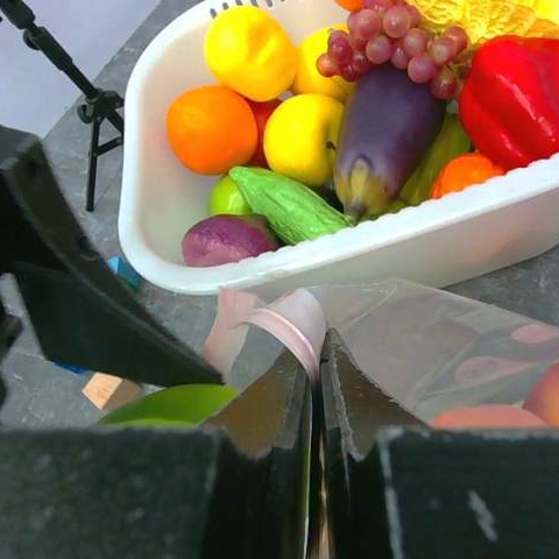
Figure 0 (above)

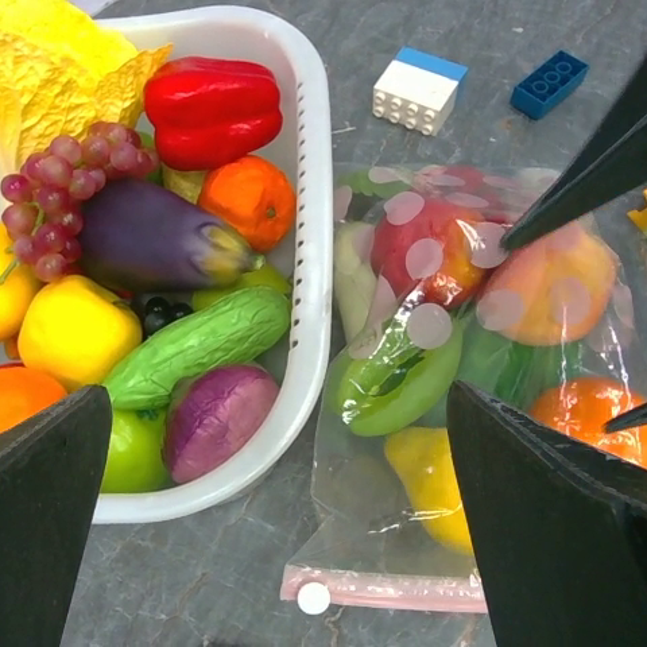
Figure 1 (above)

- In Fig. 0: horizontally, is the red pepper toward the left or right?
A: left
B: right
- B: right
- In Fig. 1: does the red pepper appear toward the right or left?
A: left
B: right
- A: left
